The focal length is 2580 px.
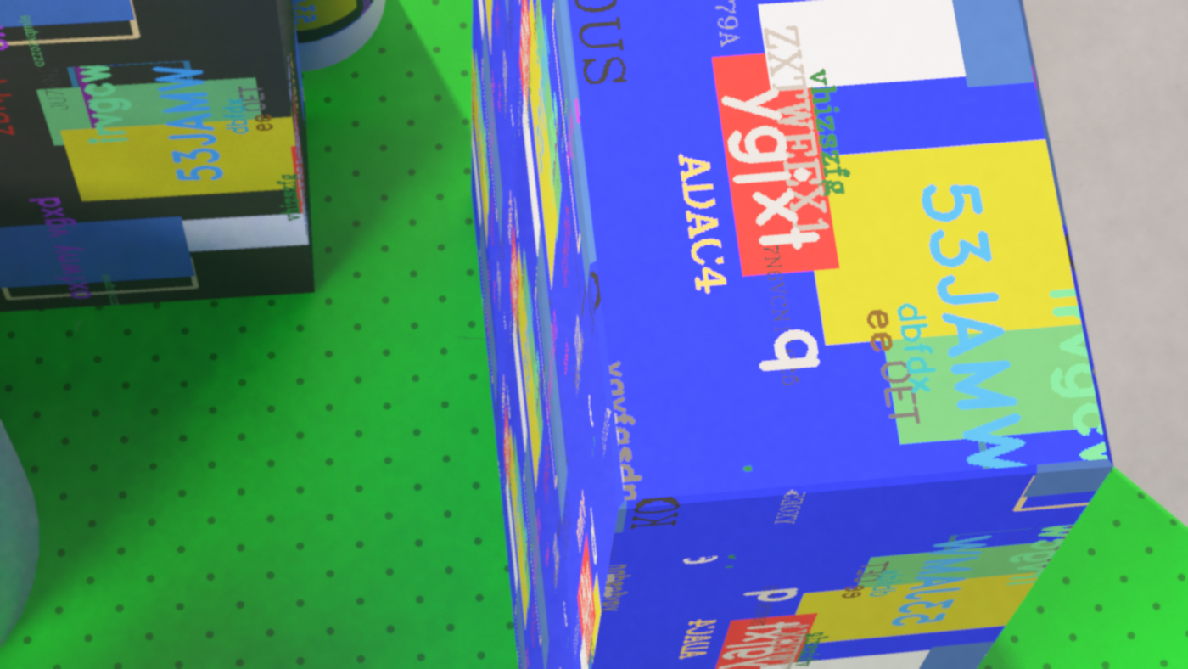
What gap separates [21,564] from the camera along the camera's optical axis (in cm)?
60.3

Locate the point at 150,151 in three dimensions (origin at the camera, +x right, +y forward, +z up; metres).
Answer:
(-0.098, 0.572, 0.041)

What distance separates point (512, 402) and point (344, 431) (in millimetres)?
105

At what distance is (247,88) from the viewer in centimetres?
55.0

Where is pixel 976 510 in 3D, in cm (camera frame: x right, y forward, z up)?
(4.8, 32.6, -2.2)

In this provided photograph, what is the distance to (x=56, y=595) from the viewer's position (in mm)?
618

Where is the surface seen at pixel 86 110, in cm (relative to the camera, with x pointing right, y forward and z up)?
(-10.9, 55.2, 4.8)

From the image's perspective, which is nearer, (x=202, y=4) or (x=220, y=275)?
(x=202, y=4)

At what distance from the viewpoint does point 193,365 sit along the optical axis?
643mm

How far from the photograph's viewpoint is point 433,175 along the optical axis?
66.6 cm

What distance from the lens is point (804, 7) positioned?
13.29 inches

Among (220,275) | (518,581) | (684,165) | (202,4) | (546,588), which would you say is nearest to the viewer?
(684,165)

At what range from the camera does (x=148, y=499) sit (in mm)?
628

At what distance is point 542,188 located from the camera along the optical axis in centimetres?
39.7

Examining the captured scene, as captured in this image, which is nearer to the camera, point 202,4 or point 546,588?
point 546,588

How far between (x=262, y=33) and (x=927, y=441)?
251 millimetres

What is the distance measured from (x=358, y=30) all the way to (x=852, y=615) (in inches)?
13.50

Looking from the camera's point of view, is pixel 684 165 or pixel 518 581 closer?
pixel 684 165

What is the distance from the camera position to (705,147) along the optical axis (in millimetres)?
329

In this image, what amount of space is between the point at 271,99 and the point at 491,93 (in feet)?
0.188

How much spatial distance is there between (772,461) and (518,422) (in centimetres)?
21.6

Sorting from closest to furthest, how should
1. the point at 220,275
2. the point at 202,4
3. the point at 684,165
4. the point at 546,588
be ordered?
the point at 684,165
the point at 546,588
the point at 202,4
the point at 220,275

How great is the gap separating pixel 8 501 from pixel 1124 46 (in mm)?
1218
